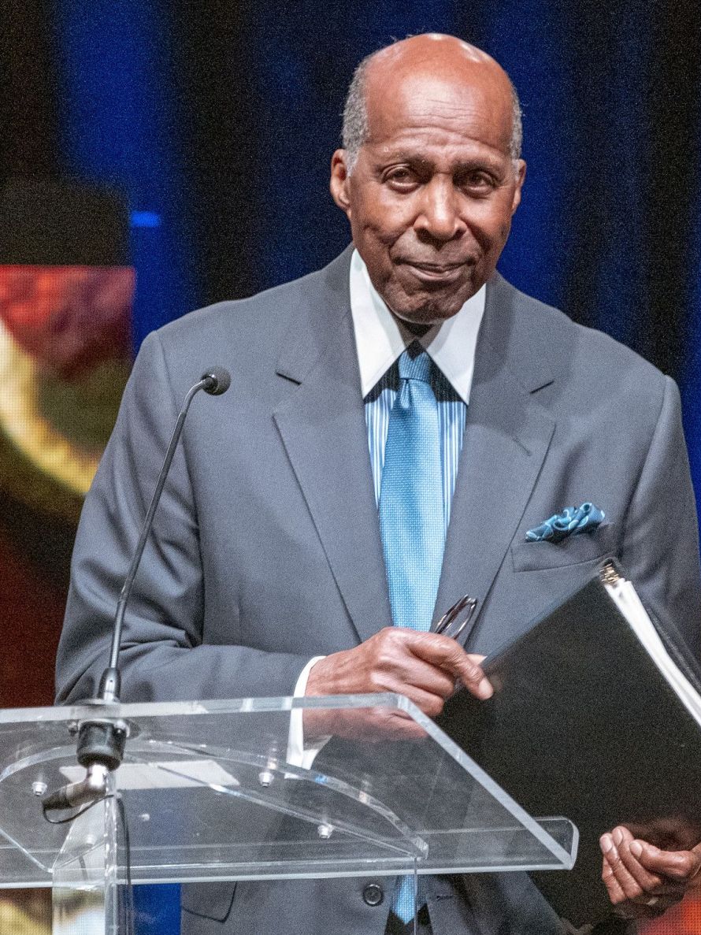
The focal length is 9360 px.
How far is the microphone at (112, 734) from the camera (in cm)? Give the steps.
Edge pixels: (227, 371), (67, 819)
Physical size parallel to the image plane ≈ 37.2 cm
Size in the image = √((227 - 67)² + (819 - 371)²) = 476 px
Depth = focal length · physical size / size in the image = 9360 · 37.2 / 476 = 731.5 cm
